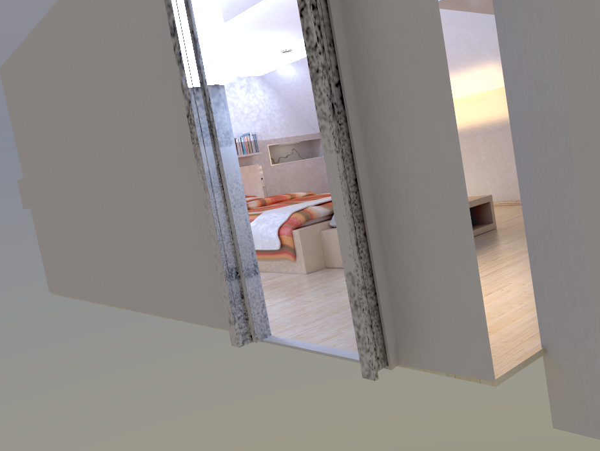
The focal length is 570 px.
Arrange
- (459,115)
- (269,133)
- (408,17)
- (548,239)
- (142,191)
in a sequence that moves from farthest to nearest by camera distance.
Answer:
(269,133) → (459,115) → (142,191) → (548,239) → (408,17)

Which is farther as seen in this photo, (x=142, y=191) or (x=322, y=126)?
(x=142, y=191)

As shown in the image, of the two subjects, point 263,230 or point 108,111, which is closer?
point 108,111

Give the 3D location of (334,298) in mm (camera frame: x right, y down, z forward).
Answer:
(213, 455, 3567)

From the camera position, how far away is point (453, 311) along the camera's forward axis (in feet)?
6.64

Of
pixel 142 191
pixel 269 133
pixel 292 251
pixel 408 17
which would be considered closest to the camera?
pixel 408 17

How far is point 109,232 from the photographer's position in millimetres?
4474

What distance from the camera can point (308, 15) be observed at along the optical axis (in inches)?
80.2

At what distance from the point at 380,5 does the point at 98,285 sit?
378 cm

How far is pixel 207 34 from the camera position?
281 cm

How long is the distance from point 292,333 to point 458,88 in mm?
4526

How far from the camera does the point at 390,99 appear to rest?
6.73ft

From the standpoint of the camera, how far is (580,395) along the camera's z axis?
6.87ft

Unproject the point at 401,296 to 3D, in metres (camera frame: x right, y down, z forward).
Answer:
(0.39, 0.27, 2.20)

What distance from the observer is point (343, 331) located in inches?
111

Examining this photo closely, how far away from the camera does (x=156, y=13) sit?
322cm

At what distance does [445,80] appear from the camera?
1.86 metres

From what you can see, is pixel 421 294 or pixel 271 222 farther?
pixel 271 222

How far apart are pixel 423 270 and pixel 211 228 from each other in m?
1.20

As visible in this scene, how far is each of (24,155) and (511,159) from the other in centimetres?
521

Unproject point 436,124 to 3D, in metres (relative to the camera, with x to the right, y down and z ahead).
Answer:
(0.46, -0.34, 1.92)

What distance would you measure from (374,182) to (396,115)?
11.1 inches

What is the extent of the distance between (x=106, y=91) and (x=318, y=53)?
7.89ft
